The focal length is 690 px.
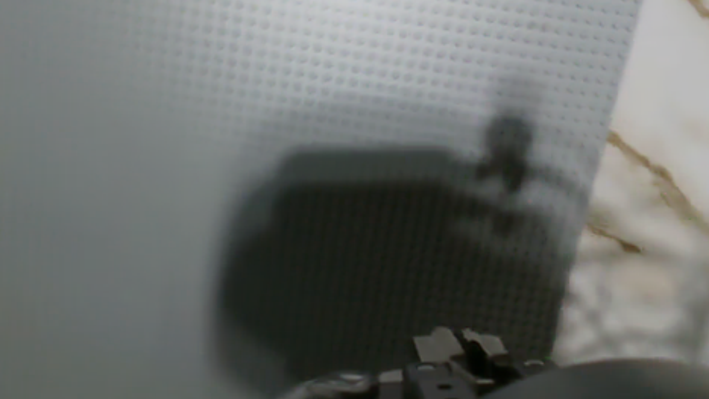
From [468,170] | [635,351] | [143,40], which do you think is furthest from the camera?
[635,351]

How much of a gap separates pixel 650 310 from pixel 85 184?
362 millimetres

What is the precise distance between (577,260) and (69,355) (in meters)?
0.327

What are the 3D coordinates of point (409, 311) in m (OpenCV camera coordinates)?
(0.035, 0.071, 0.437)

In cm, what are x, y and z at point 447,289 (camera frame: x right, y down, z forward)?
(5.8, 5.7, 43.6)

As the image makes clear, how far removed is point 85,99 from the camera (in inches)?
15.71

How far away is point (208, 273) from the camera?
0.427 metres

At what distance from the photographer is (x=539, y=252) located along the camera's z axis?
1.421 ft

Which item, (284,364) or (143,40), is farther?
(284,364)

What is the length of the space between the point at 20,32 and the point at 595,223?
360mm

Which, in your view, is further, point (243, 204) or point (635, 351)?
point (635, 351)

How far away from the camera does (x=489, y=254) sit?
432mm

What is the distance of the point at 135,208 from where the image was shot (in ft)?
1.362

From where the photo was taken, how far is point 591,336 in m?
0.448

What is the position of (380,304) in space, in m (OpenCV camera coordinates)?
(0.016, 0.066, 0.436)

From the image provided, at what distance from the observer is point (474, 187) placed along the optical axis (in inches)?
16.60

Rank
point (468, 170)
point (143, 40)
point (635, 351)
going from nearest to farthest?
point (143, 40), point (468, 170), point (635, 351)

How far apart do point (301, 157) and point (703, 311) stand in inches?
10.87

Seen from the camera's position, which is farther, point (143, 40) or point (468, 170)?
point (468, 170)

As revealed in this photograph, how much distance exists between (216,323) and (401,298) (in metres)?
0.119

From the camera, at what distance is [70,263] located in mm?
421

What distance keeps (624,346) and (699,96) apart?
0.163m

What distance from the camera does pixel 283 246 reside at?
0.425 metres
